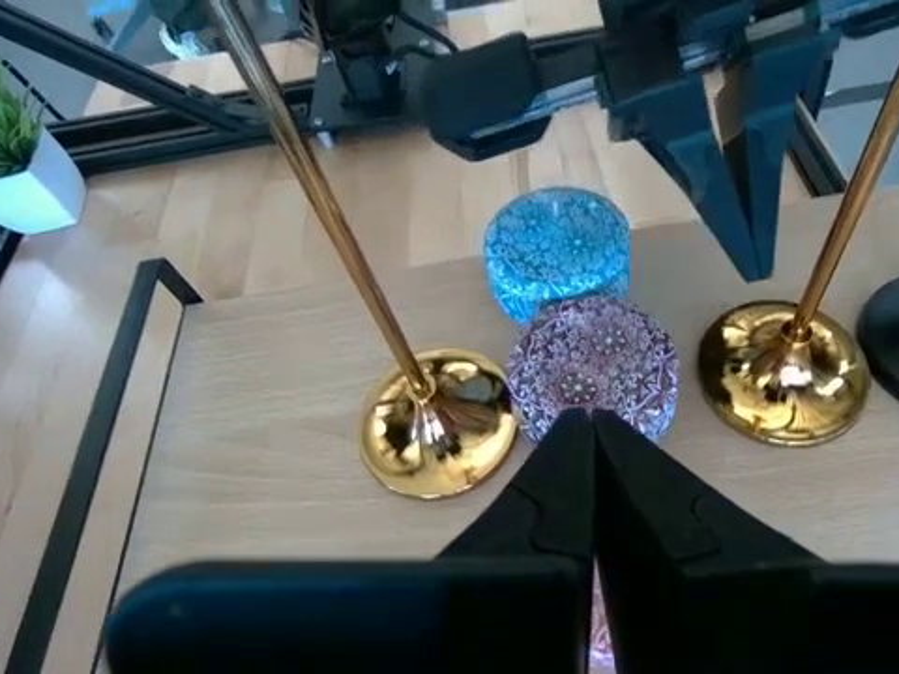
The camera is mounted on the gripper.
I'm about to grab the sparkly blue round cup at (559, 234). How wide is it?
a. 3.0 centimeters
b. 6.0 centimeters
b

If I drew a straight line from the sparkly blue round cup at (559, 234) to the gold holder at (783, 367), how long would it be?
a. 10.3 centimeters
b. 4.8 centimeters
a

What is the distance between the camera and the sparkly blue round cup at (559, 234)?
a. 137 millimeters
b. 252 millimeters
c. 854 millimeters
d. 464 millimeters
b

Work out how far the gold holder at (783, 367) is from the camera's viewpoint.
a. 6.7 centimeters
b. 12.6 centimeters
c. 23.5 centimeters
c

